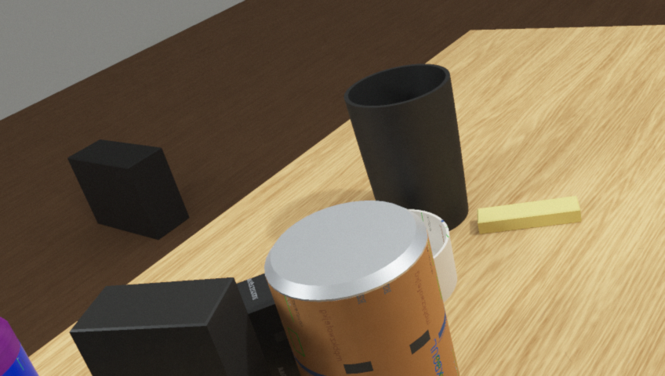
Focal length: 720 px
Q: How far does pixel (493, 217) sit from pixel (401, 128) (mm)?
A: 91
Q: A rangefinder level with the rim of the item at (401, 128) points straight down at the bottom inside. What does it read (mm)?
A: 97
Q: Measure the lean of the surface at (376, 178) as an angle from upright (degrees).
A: 3
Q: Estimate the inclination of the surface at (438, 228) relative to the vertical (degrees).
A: 1
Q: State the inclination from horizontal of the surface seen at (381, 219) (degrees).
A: 0
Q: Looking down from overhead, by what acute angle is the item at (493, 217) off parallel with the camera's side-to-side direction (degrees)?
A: 9
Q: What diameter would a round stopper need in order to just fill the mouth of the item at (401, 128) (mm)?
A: 67
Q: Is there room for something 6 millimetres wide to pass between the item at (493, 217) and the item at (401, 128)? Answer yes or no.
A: yes
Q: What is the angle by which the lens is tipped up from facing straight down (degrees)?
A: 63
